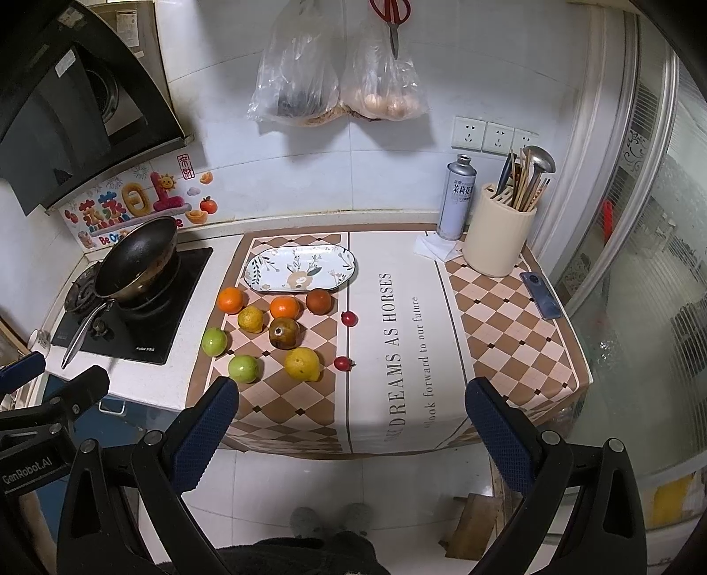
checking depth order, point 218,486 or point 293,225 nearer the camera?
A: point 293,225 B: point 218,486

A

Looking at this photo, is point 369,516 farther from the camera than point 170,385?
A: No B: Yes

B

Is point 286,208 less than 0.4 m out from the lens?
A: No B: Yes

A

